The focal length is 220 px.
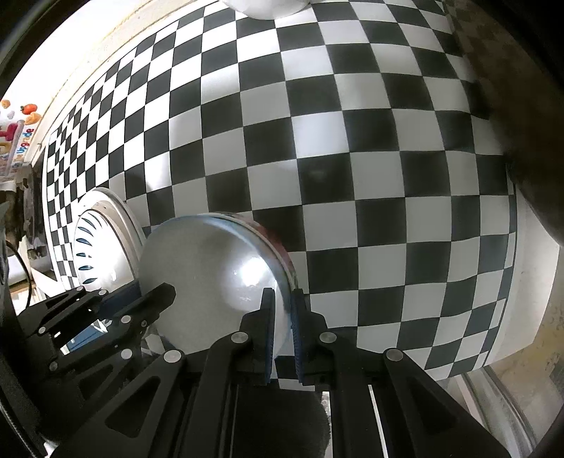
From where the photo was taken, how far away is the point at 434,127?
0.135 meters

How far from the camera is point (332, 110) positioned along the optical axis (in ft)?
0.508

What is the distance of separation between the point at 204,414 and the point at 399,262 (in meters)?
0.178

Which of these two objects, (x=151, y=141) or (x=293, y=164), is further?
(x=151, y=141)

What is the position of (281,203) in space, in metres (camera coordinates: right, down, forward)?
(0.000, -0.030, 0.181)

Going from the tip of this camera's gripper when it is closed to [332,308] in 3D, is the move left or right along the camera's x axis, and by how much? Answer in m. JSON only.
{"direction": "right", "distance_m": 0.047}

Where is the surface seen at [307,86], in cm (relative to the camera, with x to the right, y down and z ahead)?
(2.4, -13.4, 15.4)

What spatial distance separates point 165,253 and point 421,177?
0.688 feet

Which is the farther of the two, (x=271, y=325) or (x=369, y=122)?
(x=369, y=122)

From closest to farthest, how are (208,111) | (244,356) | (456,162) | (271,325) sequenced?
(244,356)
(271,325)
(456,162)
(208,111)

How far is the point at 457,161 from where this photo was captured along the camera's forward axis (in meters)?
0.135

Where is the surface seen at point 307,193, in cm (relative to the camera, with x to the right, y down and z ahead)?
(2.2, -3.7, 17.4)

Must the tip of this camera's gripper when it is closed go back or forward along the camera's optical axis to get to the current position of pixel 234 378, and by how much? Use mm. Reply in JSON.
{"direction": "back", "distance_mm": 69}

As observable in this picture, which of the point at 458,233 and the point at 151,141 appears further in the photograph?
the point at 151,141

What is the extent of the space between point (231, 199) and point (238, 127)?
0.068 meters

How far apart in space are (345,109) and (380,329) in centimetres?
20.3

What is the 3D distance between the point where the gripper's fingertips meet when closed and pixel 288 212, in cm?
7.8

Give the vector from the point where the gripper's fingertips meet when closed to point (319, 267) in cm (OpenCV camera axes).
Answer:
(3.2, -1.1, 5.4)

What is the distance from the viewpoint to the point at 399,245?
16.4 centimetres

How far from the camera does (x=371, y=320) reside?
18.1 centimetres

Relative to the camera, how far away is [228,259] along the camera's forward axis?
0.152 m

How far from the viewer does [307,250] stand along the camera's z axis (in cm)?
18.3

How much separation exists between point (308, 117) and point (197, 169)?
115mm

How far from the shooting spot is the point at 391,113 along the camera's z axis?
143mm

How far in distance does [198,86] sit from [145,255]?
17.8cm

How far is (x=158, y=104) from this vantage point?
18.8 centimetres

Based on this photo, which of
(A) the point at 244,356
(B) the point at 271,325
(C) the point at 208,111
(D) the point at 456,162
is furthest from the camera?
(C) the point at 208,111
